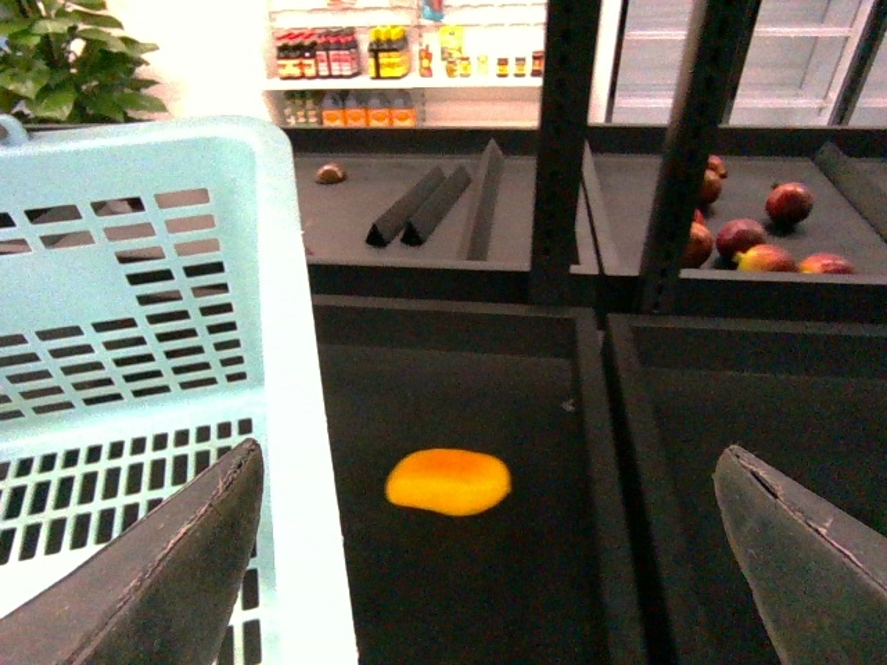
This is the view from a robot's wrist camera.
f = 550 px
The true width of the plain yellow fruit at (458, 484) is 6.4 cm.
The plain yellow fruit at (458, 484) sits 53.7 cm from the camera.
